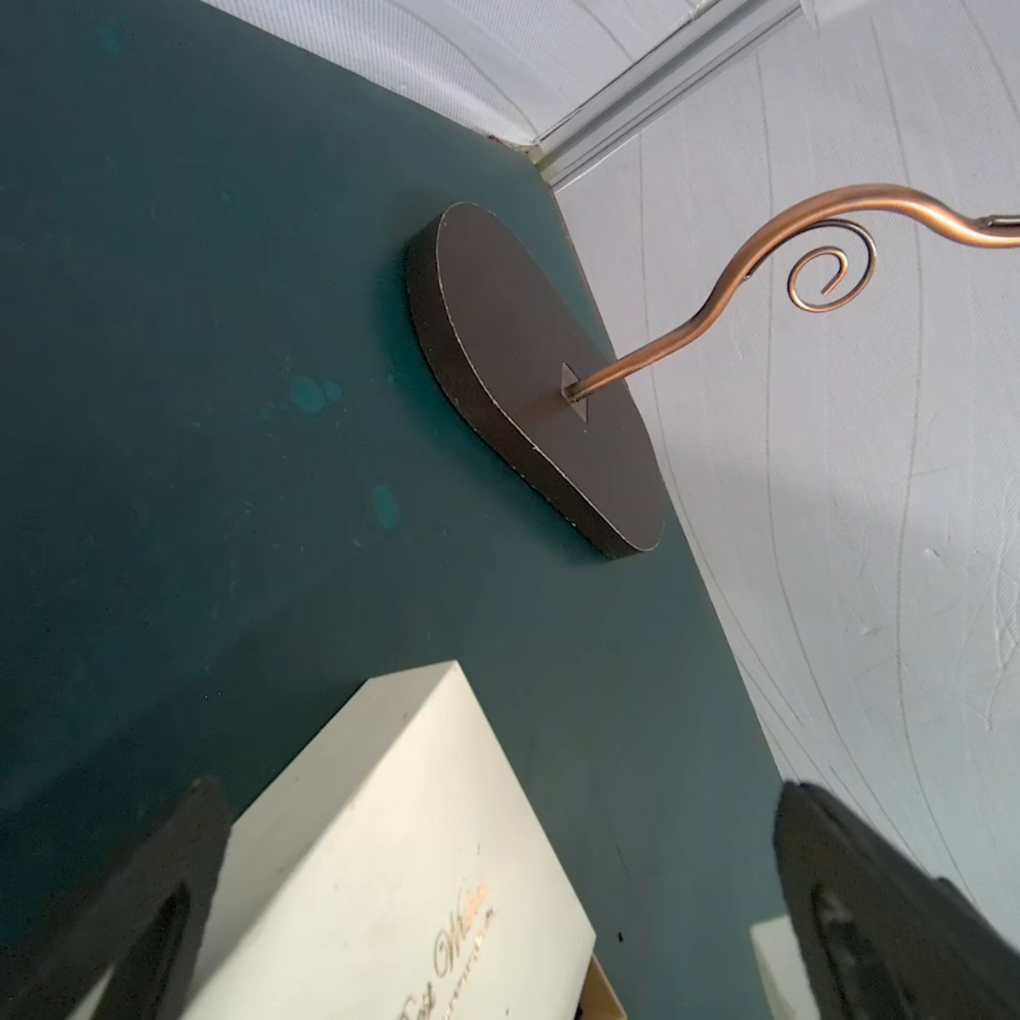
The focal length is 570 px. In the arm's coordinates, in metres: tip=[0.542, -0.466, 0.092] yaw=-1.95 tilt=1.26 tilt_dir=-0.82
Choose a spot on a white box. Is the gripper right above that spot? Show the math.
White box: pixel (395, 901)
Where the gripper would land: (367, 831)
Offset right in the picture ≈ 0.009 m
Offset up in the picture ≈ -0.010 m
Picture right, in the arm's axes = (cos(yaw), sin(yaw)) = (cos(-1.95), sin(-1.95)) = (-0.370, -0.929)
Picture up, in the arm's axes = (-sin(yaw), cos(yaw)) = (0.929, -0.370)
Move = offset right × picture right + offset up × picture up = 0.009 × (-0.370, -0.929) + (-0.010) × (0.929, -0.370) = (-0.013, -0.005) m
New position = tip + move = (0.542, -0.466) + (-0.013, -0.005) = (0.529, -0.471) m
Distance to move = √((-0.013)² + (-0.005)²) = 0.014 m
Lined up (within 0.02 m)? 0.014 < 0.02, so yes
